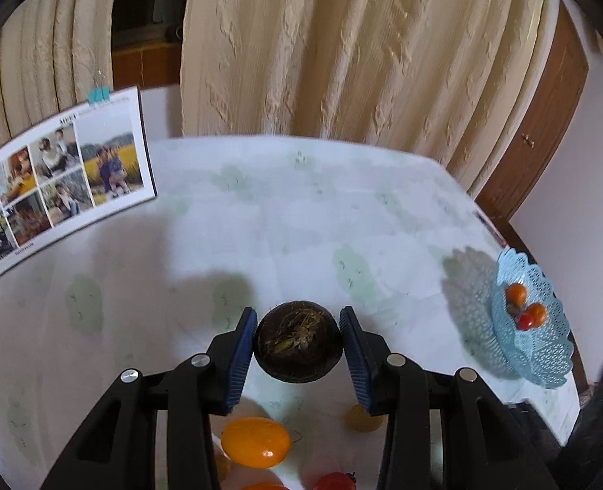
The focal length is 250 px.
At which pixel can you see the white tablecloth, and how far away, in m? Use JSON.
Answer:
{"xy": [280, 225], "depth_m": 0.277}

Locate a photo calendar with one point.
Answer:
[59, 177]

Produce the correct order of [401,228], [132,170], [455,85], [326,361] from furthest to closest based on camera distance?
[455,85]
[401,228]
[132,170]
[326,361]

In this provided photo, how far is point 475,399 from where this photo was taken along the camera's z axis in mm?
50

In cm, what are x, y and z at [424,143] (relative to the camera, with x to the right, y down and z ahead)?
(42.7, -35.1, 72.8)

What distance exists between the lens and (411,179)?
0.427 metres

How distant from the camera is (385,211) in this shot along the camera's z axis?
0.340 metres

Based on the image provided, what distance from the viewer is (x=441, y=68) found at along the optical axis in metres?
0.519

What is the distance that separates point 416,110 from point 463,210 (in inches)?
17.77

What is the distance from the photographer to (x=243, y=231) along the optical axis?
0.856ft

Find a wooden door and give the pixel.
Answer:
(542, 105)

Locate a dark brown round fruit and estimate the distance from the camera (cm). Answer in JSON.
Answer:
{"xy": [299, 340], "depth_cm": 10.3}

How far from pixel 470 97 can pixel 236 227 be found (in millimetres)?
859

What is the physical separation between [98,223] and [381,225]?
14.25 inches

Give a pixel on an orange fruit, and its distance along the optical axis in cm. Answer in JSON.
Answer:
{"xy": [256, 442], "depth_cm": 11.2}

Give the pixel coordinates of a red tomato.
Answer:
(334, 488)

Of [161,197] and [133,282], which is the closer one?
[133,282]

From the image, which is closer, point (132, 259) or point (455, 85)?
point (132, 259)

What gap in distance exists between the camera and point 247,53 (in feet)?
1.332

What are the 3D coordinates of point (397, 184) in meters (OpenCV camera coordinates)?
(0.168, -0.107, 0.400)

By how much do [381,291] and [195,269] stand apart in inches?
7.37

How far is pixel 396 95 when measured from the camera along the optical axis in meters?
0.524

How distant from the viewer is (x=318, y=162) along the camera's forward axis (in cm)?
38.4
